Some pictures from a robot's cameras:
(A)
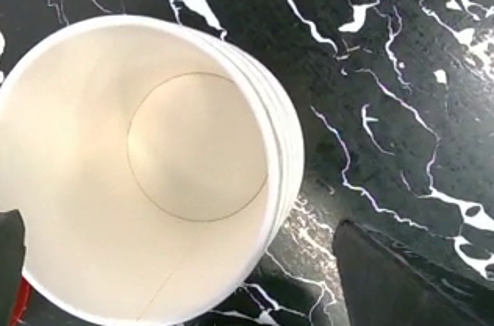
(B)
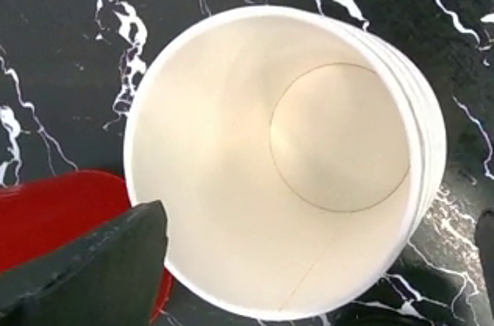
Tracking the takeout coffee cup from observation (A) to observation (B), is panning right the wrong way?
no

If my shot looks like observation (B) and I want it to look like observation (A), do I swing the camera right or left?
right

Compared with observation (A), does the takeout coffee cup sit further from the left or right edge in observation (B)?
left

